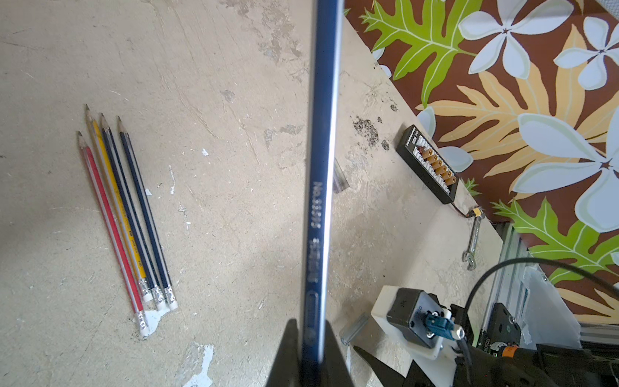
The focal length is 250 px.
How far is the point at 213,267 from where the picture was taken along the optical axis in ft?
0.845

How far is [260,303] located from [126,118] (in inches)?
9.07

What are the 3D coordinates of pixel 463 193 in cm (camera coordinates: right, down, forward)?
(32.4, -0.1, 53.1)

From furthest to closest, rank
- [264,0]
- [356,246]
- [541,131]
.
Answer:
[541,131] > [264,0] > [356,246]

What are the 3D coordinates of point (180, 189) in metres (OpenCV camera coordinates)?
(-0.137, -0.004, 0.264)

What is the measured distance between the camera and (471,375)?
0.218m

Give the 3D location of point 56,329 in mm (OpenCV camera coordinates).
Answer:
(-196, 98, 191)

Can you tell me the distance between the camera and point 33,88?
0.229m

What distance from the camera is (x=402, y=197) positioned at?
0.433 meters

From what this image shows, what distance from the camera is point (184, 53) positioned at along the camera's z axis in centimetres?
31.3

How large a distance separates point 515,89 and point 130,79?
60.4cm

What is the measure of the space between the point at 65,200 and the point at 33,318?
3.44 inches

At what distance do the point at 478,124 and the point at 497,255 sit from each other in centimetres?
25.8

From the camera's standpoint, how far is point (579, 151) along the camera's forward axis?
0.447 metres

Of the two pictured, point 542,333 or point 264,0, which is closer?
point 264,0

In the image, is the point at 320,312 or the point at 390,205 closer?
the point at 320,312

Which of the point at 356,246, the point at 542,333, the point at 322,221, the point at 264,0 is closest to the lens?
the point at 322,221

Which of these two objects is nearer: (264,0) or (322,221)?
(322,221)

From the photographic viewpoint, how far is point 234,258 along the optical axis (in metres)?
0.270

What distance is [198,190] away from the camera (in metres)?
0.273

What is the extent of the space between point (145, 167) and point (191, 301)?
13.5cm

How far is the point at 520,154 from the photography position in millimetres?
507

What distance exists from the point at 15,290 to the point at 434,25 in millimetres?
668
